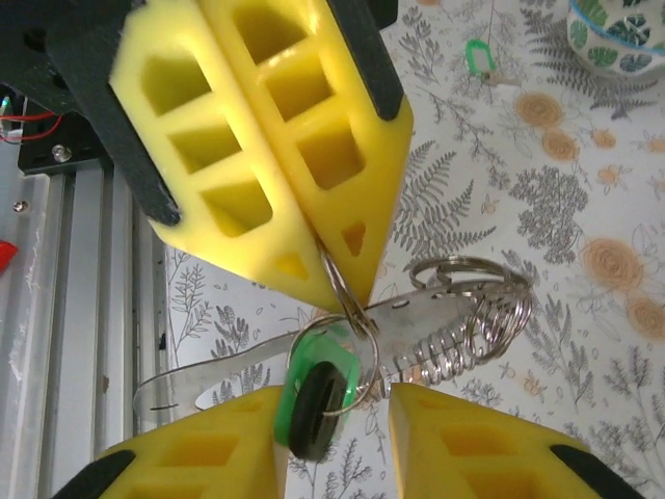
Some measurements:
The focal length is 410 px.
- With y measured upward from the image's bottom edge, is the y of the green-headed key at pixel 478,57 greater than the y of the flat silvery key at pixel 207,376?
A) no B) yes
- B
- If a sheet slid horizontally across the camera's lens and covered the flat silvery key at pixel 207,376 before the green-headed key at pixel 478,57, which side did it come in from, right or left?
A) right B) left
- B
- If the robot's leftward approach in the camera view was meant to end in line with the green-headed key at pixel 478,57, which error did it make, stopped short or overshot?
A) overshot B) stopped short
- A
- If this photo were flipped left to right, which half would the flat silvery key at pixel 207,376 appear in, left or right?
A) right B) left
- A
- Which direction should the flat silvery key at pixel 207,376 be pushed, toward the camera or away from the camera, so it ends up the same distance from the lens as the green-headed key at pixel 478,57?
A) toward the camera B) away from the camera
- B
